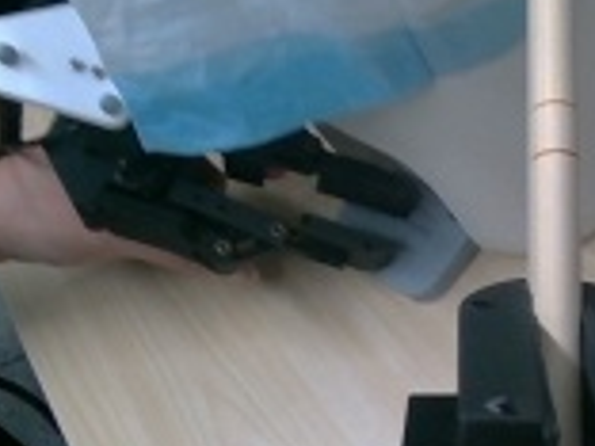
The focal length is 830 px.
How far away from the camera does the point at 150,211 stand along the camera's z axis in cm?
33.5

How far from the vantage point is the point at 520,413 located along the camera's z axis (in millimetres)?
72

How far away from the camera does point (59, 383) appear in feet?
1.42

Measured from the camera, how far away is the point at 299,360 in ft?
1.20

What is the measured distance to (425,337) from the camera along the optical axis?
338mm

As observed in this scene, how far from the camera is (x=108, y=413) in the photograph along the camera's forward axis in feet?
1.33

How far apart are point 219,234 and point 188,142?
0.301 feet

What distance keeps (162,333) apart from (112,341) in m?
0.03

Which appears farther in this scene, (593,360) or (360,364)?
(360,364)

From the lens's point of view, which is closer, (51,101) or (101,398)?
(51,101)

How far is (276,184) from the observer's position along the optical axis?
0.43 meters

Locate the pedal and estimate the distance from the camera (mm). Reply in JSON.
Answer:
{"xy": [421, 261], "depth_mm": 345}

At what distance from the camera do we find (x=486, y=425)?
7.2 cm

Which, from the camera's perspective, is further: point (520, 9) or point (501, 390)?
point (520, 9)

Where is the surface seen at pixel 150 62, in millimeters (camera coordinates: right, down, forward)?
(-38, -43, 240)

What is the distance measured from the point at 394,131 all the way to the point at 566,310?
0.19 metres

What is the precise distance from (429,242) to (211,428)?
125 millimetres

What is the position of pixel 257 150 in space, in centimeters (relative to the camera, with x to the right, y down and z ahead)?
(-1.5, -3.0, 36.1)
